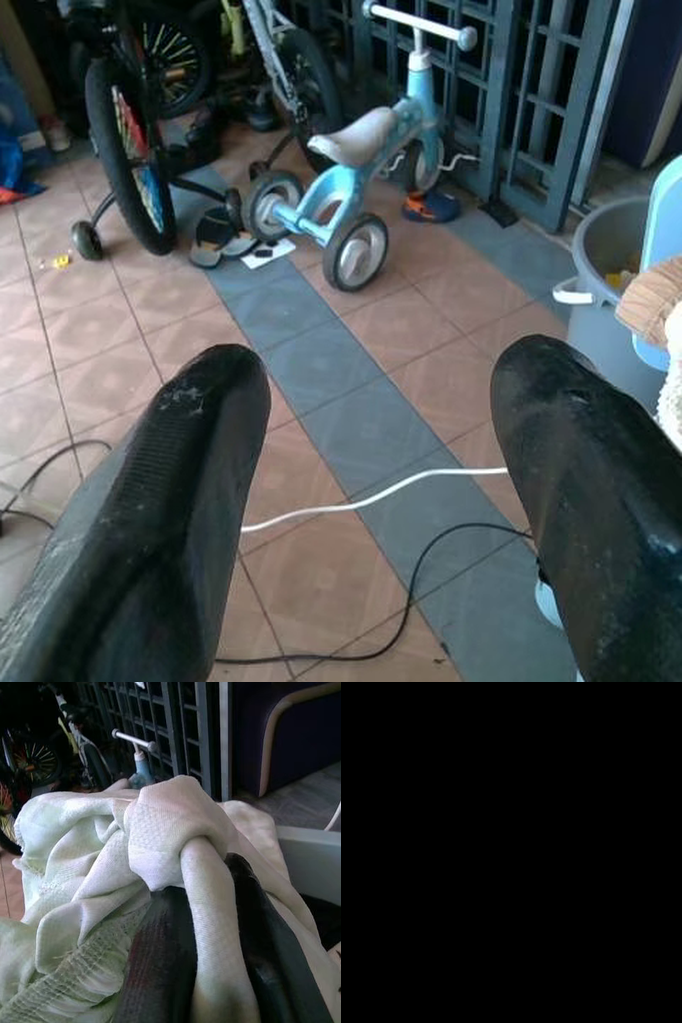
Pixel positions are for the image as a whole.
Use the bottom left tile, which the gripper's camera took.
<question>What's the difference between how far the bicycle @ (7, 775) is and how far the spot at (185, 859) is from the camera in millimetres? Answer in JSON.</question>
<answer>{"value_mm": 1249}</answer>
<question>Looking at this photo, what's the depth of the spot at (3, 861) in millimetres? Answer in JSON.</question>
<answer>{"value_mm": 1342}</answer>
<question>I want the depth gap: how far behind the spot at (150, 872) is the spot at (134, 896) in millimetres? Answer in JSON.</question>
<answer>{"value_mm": 27}</answer>
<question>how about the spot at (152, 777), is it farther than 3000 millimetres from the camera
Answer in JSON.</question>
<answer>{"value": false}</answer>
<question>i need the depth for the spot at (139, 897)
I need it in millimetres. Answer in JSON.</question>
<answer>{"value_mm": 96}</answer>
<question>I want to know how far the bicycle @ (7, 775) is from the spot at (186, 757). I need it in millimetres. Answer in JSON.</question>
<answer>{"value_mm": 816}</answer>
